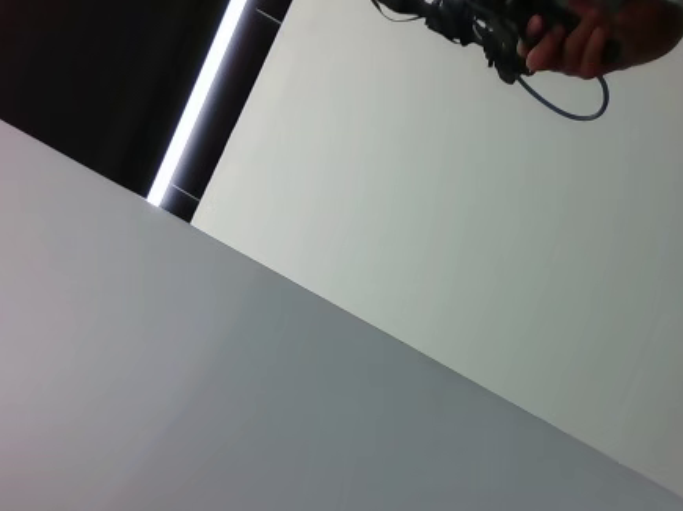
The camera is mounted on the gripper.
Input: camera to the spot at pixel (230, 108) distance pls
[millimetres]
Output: From the viewpoint of this photo, the spot at pixel (230, 108) is 3391 mm away.
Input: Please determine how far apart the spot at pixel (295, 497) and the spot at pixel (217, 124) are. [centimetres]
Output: The spot at pixel (295, 497) and the spot at pixel (217, 124) sit about 269.1 cm from each other.
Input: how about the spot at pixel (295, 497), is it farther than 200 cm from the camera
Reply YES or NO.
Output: NO
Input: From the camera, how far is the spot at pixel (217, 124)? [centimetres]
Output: The spot at pixel (217, 124) has a depth from the camera of 338.3 cm.
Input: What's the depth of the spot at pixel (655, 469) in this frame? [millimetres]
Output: The spot at pixel (655, 469) sits 1873 mm from the camera.
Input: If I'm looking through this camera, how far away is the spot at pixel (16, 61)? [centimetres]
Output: The camera is separated from the spot at pixel (16, 61) by 286.9 cm.
